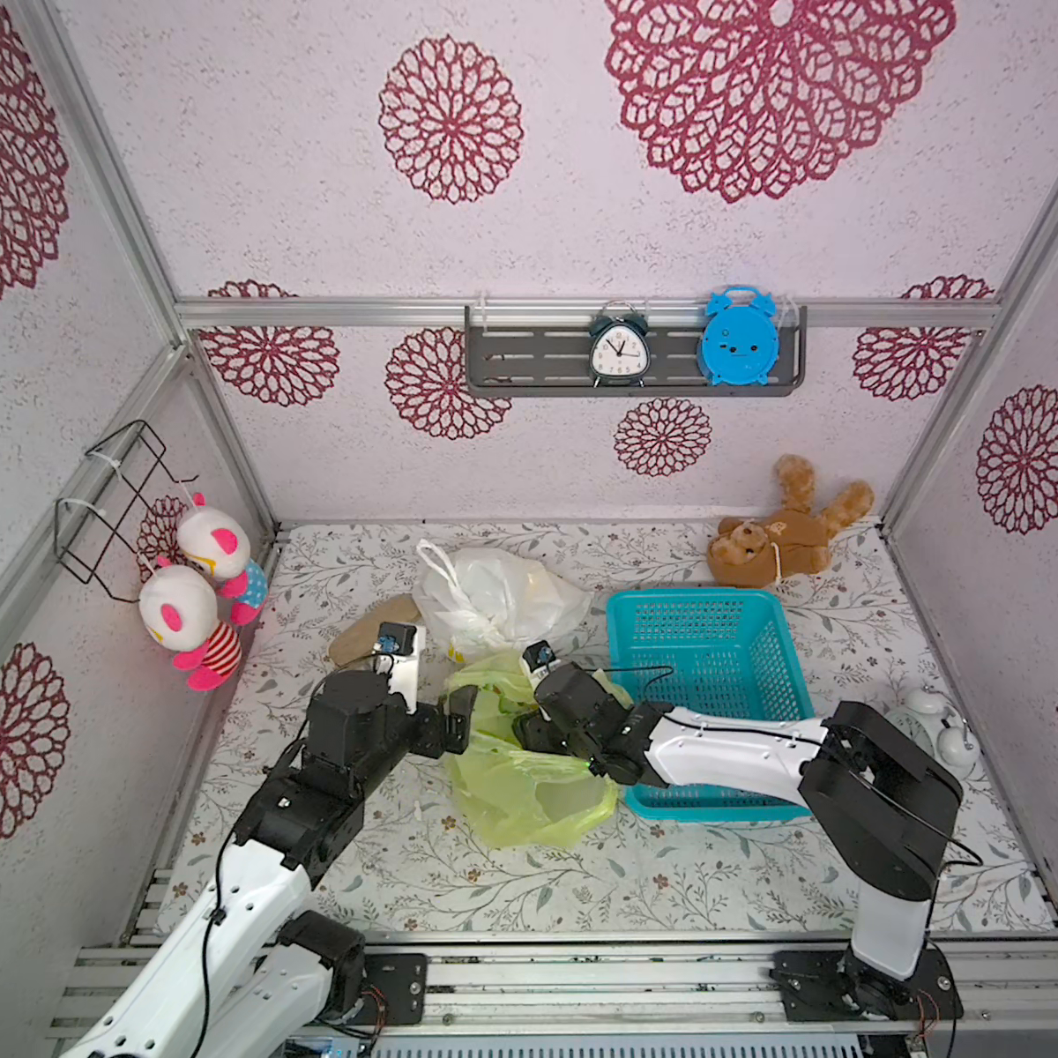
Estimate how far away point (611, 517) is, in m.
1.279
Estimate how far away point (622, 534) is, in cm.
123.5
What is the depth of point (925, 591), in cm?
119.3
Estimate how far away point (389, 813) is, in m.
0.890
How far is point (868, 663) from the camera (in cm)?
104.5
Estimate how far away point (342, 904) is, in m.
0.820
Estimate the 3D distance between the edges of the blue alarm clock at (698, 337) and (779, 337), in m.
0.112
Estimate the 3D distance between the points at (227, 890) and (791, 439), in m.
1.051
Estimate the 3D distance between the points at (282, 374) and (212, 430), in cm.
15.6
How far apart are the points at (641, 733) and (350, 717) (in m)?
0.282
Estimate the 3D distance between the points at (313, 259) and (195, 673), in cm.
60.3
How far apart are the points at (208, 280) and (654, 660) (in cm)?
86.1
